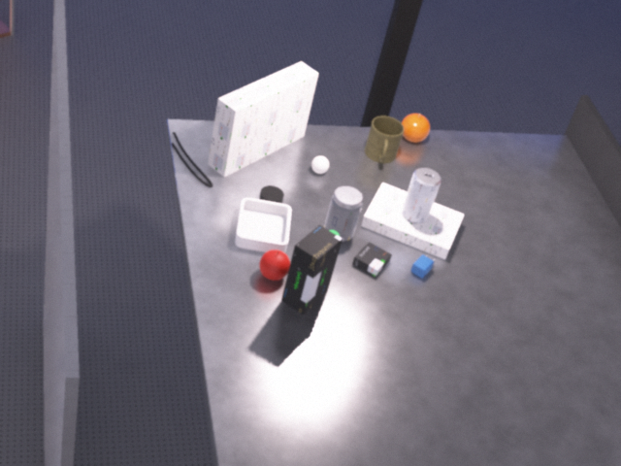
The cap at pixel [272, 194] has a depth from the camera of 249 cm.
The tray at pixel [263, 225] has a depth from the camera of 242 cm.
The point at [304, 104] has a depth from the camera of 262 cm.
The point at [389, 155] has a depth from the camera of 268 cm.
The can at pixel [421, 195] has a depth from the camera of 243 cm.
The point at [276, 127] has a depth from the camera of 258 cm.
